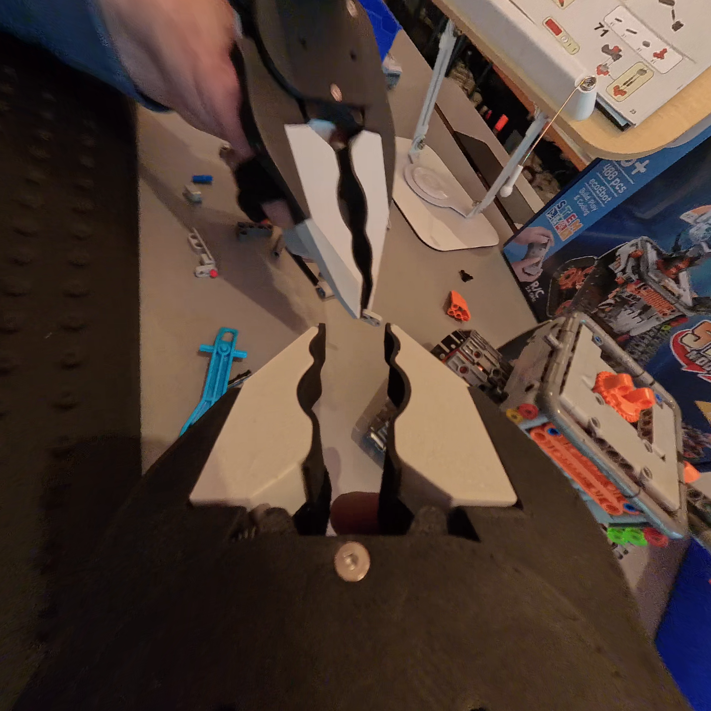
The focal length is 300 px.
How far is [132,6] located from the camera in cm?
14.9

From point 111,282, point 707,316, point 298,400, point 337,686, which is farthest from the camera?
point 707,316

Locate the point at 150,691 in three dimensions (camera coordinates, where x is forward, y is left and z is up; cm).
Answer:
(3.7, 2.6, -4.2)

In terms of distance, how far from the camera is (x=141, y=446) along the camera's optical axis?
162mm

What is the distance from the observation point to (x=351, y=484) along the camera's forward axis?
7.79 inches

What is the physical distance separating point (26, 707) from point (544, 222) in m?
0.49

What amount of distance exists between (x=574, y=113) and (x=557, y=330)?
0.22 m

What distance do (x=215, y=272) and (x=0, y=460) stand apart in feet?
0.50

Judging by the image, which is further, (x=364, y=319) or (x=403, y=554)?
(x=364, y=319)

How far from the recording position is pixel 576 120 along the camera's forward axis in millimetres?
263

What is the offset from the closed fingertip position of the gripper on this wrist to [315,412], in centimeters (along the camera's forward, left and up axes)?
(5.9, 2.9, -5.5)

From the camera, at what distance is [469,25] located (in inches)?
11.40

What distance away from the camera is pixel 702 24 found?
237 mm

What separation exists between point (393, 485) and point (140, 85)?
0.876 feet

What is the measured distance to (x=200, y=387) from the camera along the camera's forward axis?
188 millimetres

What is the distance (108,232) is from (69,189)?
3.8cm

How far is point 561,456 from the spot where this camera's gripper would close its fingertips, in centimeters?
12.2

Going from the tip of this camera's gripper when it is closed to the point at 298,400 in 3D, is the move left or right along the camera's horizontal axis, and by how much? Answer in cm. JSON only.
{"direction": "left", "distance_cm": 1.7}

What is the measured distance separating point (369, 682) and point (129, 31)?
0.27 metres

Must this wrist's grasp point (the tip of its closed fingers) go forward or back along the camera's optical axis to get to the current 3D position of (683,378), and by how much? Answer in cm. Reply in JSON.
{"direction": "forward", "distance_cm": 11.4}

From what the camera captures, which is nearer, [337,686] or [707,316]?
[337,686]

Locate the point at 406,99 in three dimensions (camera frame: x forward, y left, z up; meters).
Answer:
(0.567, -0.096, 0.487)

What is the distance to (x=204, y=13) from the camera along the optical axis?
14.4 centimetres

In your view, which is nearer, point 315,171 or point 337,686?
point 337,686

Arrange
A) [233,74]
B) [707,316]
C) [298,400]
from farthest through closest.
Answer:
1. [707,316]
2. [233,74]
3. [298,400]

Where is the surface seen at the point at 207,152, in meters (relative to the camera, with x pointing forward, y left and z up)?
(0.287, 0.143, 0.196)

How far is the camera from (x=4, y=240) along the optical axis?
0.535 feet
